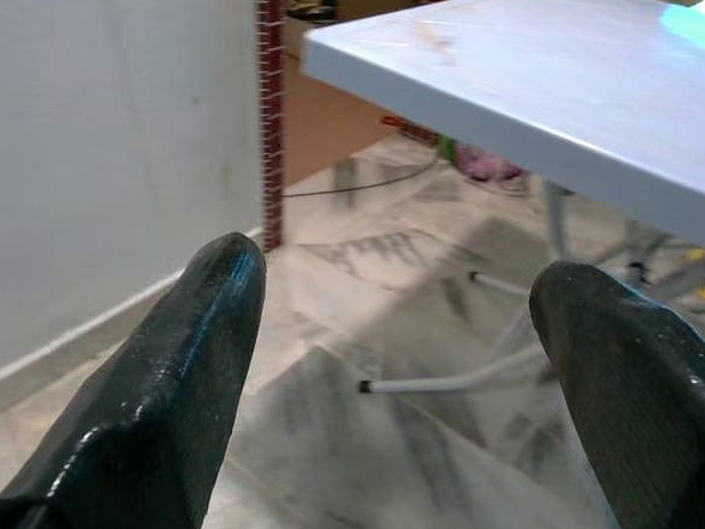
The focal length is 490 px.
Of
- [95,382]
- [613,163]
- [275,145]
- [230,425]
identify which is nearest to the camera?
[95,382]

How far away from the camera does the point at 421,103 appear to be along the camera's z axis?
44.2 cm

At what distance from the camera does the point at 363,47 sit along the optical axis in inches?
18.81

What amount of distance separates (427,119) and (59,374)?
35.84 inches

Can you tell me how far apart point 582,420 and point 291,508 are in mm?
869

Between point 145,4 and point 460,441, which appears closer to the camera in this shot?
point 145,4

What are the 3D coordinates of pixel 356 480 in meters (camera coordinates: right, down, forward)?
(0.007, 0.391, 0.884)

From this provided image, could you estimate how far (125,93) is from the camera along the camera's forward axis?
2.714ft

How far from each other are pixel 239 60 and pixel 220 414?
101.1 cm

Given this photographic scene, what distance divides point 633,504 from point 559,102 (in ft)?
1.390

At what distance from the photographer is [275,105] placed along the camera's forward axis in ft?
3.528

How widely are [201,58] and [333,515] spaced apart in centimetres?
85.8

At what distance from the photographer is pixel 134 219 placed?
953mm

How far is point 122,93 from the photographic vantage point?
824mm

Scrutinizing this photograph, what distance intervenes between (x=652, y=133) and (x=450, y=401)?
0.740 metres

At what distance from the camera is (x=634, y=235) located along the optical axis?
870 mm

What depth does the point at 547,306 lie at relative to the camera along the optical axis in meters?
0.098

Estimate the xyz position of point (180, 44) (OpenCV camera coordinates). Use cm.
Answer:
(-30.8, -39.2, 85.8)

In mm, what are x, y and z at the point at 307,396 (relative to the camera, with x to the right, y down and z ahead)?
(-93, 270, 996)

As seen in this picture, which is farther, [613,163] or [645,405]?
[613,163]

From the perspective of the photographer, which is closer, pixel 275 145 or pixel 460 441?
pixel 460 441

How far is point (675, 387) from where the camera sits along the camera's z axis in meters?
0.062

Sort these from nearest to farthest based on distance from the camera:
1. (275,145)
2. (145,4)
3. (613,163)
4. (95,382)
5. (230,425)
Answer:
(95,382) < (230,425) < (613,163) < (145,4) < (275,145)
